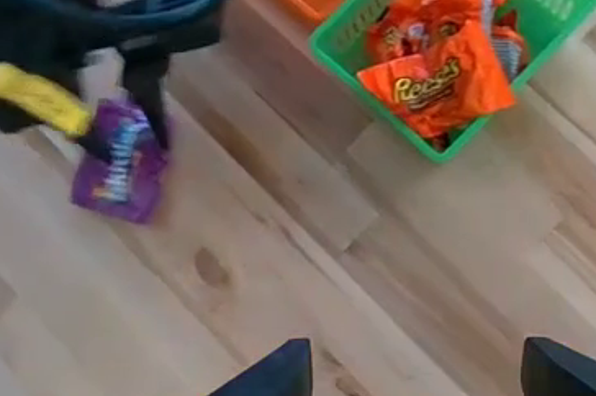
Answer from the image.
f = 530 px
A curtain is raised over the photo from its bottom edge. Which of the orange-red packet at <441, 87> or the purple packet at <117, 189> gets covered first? the purple packet
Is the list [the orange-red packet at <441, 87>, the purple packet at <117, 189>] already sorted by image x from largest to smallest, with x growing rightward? yes
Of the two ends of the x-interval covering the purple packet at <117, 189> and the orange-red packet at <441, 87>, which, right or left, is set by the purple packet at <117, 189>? left
